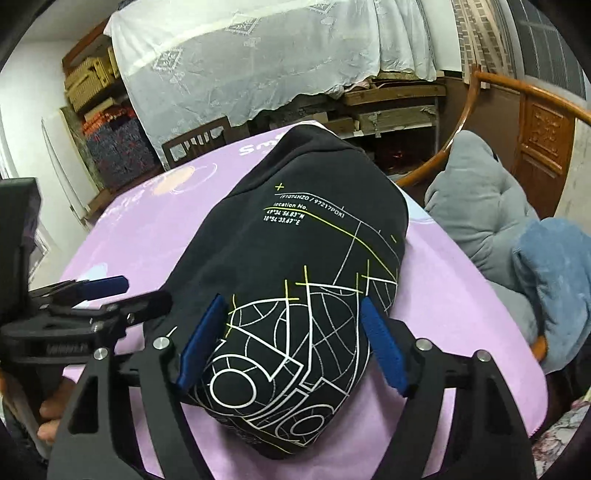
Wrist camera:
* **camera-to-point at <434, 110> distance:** 1110 millimeters
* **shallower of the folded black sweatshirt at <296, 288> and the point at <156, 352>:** the point at <156, 352>
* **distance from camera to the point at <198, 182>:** 593 millimeters
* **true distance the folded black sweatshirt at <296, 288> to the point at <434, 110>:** 1650 millimeters
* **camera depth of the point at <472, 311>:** 164 millimeters
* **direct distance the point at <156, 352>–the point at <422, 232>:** 297 millimeters
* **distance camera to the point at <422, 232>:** 260 millimeters
